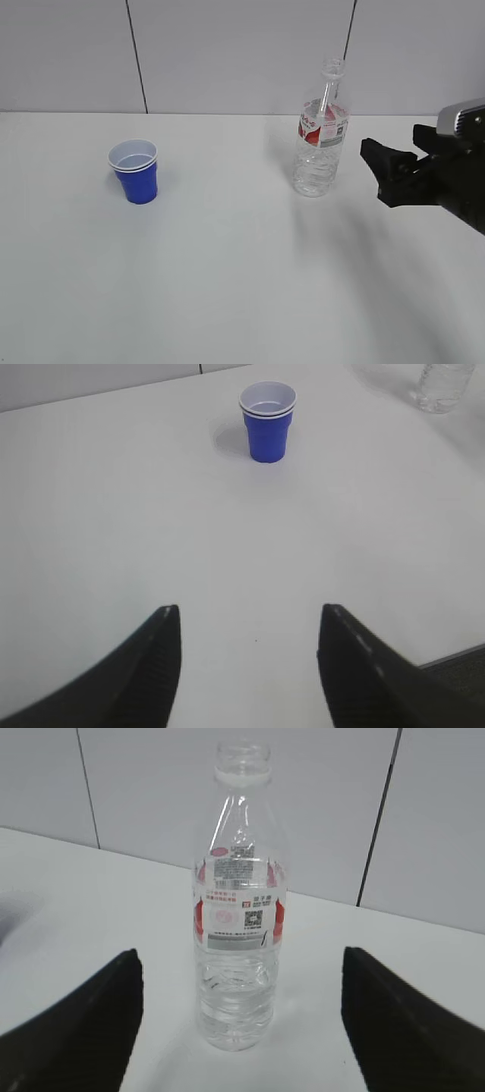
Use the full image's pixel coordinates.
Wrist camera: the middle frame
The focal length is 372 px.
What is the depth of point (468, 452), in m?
0.512
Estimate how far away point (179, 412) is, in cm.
60.5
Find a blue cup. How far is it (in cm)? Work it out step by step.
Position in the image: (268, 420)
Edges: (243, 416), (290, 426)
Size in pixels = √((290 - 243)² + (426 - 416)²) = 48 px
Actual size ≈ 6.2 cm
Distance from the camera = focal length × actual size / size in pixels = 372 × 6.2 / 48 = 48.1 cm
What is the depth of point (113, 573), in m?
0.415
